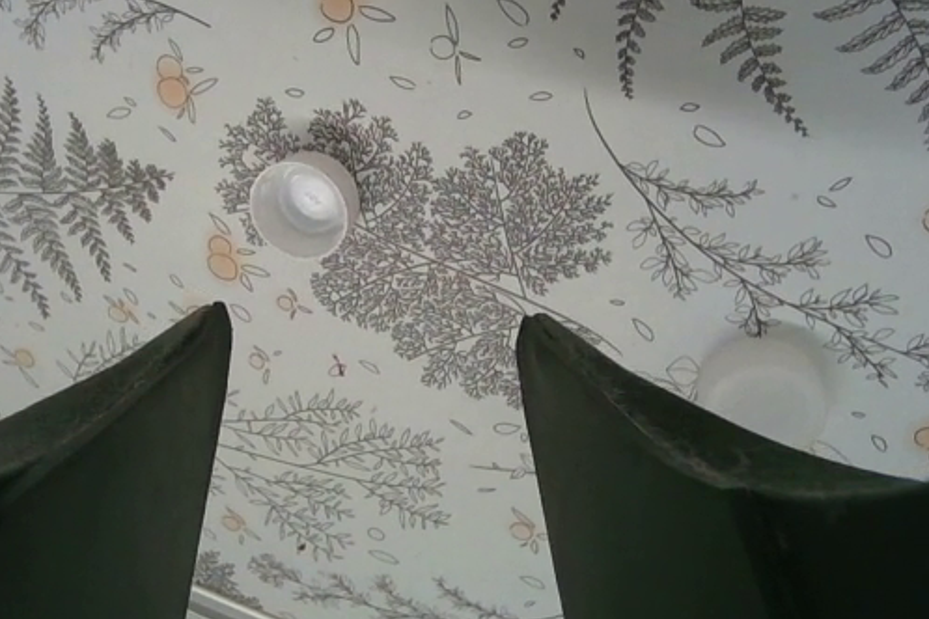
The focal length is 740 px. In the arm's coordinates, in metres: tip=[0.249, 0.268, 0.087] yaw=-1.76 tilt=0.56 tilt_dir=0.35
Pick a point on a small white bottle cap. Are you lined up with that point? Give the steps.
Small white bottle cap: at (763, 385)
Going straight down, the gripper lands at: (455, 200)
Offset right in the image ≈ 0.091 m
Offset up in the image ≈ -0.047 m
Image right, in the arm's axes = (cos(yaw), sin(yaw)) = (cos(-1.76), sin(-1.76)) = (-0.188, -0.982)
Image up, in the arm's axes = (-sin(yaw), cos(yaw)) = (0.982, -0.188)
Move = offset right · image right + offset up · image up = 0.091 · (-0.188, -0.982) + (-0.047) · (0.982, -0.188) = (-0.063, -0.081) m
New position = tip + move = (0.249, 0.268) + (-0.063, -0.081) = (0.186, 0.187) m
Length of the move = √((-0.063)² + (-0.081)²) = 0.103 m
Lined up (within 0.02 m)? 0.103 ≥ 0.02, so no
